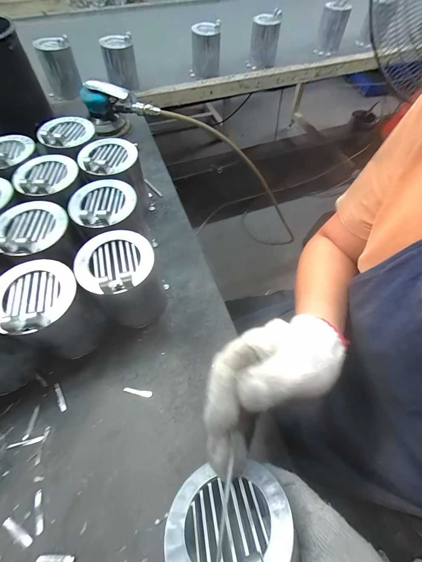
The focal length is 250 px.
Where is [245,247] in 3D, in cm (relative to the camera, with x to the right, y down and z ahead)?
(18.5, -18.3, 132.6)

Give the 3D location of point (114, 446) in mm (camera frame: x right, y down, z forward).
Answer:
(-113, 195, 290)

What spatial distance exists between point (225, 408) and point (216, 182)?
54.90 inches

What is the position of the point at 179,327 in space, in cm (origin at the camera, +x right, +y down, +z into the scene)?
(-4.6, 6.8, 36.0)

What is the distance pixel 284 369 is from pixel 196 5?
124.7cm

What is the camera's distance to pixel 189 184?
133.7 cm

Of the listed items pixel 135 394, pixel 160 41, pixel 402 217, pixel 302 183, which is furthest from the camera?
pixel 302 183

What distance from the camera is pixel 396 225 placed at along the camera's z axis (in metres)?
0.254

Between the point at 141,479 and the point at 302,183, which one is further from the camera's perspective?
the point at 302,183

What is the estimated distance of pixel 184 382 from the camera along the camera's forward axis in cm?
32.2

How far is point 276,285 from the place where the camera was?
125.8 centimetres

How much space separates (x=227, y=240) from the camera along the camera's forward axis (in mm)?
1325

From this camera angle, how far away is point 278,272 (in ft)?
4.211

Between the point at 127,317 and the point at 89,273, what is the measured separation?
10.5cm

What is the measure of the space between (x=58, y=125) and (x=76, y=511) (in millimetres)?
530

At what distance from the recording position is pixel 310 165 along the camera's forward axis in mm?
1607

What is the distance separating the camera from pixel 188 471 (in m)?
0.270

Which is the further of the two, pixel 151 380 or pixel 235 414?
pixel 151 380

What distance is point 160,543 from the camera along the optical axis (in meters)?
0.243

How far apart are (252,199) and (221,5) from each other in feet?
2.590

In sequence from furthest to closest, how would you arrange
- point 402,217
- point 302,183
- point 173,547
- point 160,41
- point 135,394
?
1. point 302,183
2. point 160,41
3. point 135,394
4. point 402,217
5. point 173,547

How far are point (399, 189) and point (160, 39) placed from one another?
1.055 metres

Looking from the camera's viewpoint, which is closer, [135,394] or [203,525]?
[203,525]
